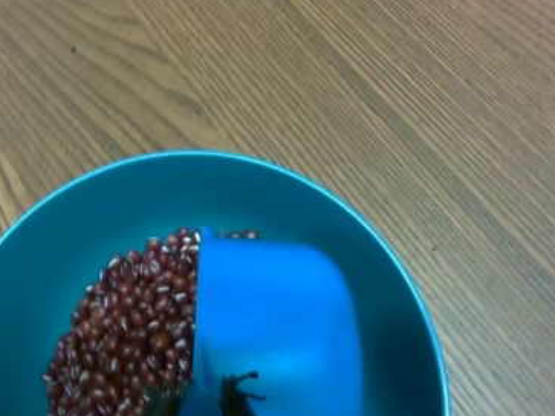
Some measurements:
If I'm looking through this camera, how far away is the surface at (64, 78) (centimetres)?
Estimated at 31.2 centimetres.
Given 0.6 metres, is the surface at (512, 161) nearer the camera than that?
Yes.
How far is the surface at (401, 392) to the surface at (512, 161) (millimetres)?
Around 178 millimetres.
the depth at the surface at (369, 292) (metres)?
Somewhere near 0.182 metres.
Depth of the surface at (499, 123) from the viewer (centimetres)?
Depth: 30.8 centimetres.
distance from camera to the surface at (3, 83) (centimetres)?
Maybe 31.0 centimetres.
